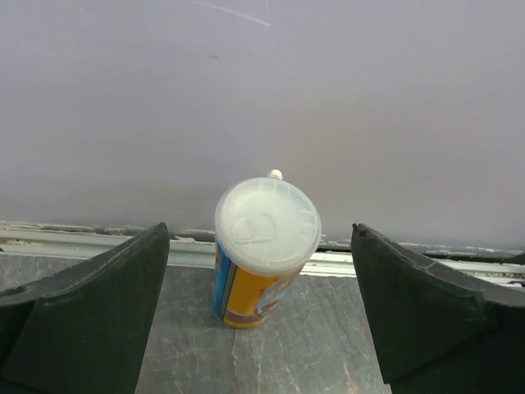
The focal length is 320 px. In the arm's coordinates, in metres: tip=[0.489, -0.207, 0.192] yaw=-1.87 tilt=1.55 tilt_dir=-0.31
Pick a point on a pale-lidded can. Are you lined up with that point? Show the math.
Pale-lidded can: at (267, 221)
Spot straight below the gripper: (248, 276)
Error right in the picture ~ 0.010 m
Error up in the picture ~ 0.030 m
Picture right, in the arm's axes = (cos(yaw), sin(yaw)) = (cos(-1.87), sin(-1.87)) = (-0.295, -0.956)
Picture up, in the arm's axes = (-sin(yaw), cos(yaw)) = (0.956, -0.295)
Move = error right * picture right + error up * picture up = 0.010 * (-0.295, -0.956) + 0.030 * (0.956, -0.295) = (0.026, -0.018) m
Target = tip + move = (0.489, -0.207) + (0.026, -0.018) = (0.515, -0.225) m
Distance to move = sqrt(0.026**2 + (-0.018)**2) = 0.032 m
Lined up (within 0.02 m)? 0.032 >= 0.02, so no
